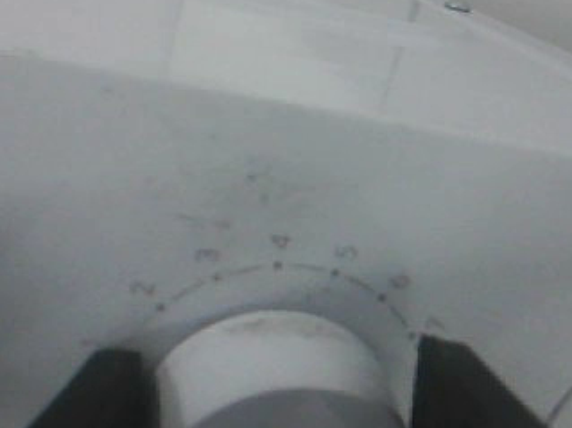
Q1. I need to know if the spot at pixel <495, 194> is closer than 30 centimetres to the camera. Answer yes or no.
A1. Yes

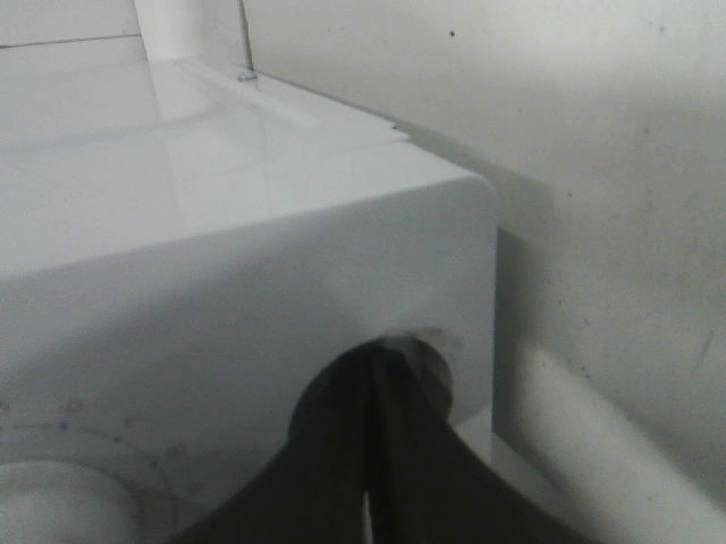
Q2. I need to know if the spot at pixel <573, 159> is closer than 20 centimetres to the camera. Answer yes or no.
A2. Yes

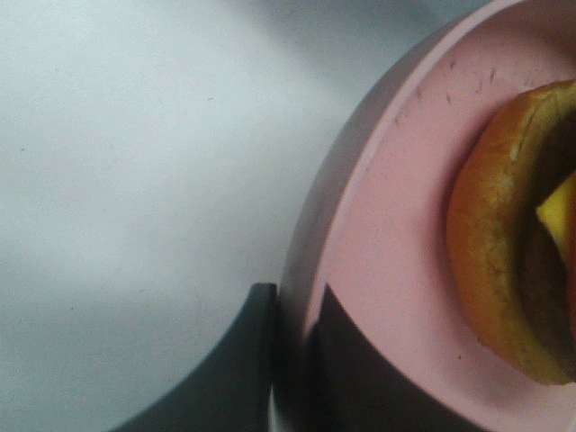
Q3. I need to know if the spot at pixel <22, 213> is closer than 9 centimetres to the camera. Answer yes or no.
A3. No

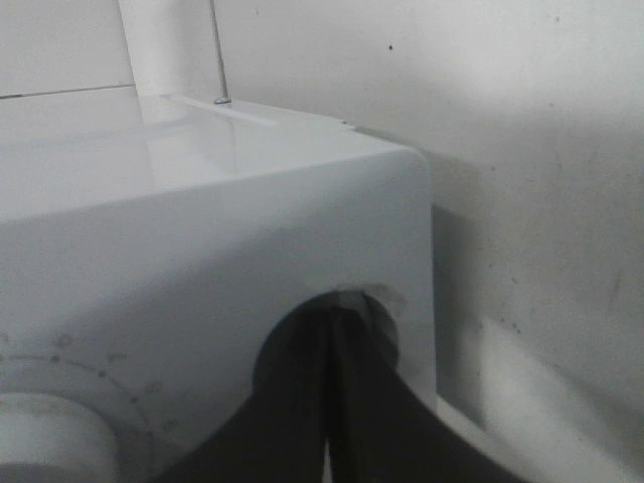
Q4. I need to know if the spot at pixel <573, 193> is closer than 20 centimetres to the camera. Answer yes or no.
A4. Yes

